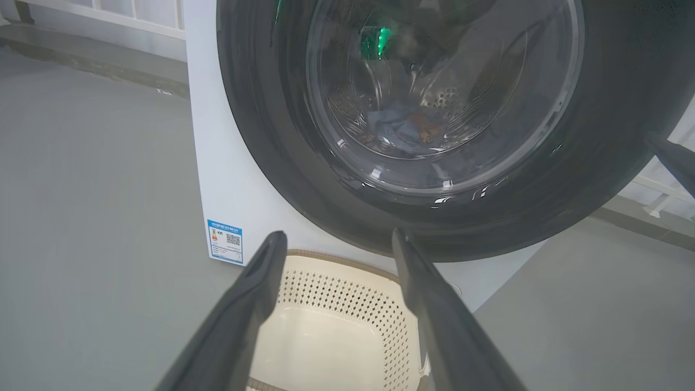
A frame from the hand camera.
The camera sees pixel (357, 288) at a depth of 45.2 centimeters.
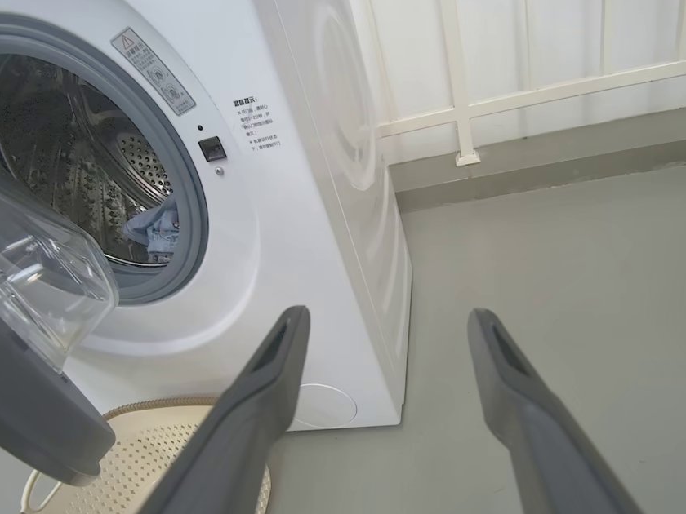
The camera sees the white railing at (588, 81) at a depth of 95.2 centimeters.
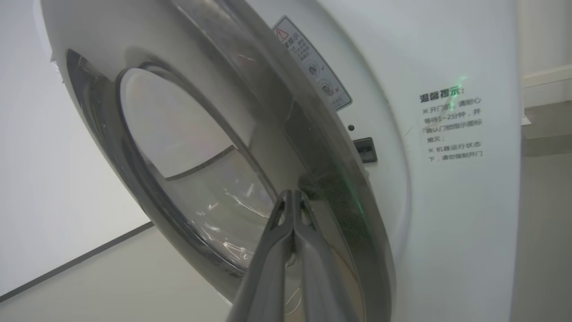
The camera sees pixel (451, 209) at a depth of 14.6 centimeters.
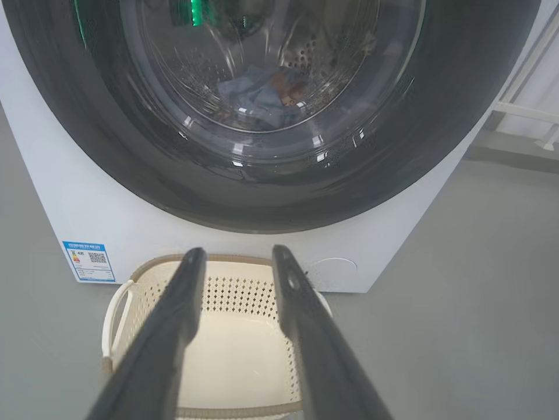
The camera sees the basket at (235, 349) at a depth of 43.9 centimeters.
